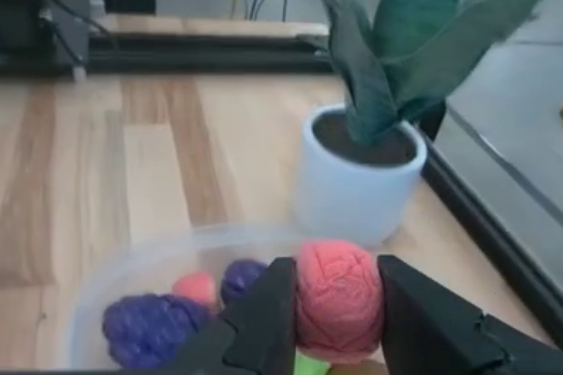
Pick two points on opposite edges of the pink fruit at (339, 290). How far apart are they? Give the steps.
True span ≈ 2.5 cm
Edge pixels: (339, 240), (339, 362)
Span in the image = 362 − 240 = 122 px
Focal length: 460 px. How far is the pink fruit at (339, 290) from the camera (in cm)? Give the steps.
Distance from the camera = focal length × true span ÷ span in the image = 460 × 2.5 ÷ 122 = 9.4 cm
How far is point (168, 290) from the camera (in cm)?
29.6
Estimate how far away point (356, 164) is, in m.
0.318
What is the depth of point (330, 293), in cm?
9.1
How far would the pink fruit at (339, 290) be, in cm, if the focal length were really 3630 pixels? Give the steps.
Distance from the camera = focal length × true span ÷ span in the image = 3630 × 2.5 ÷ 122 = 74.4 cm
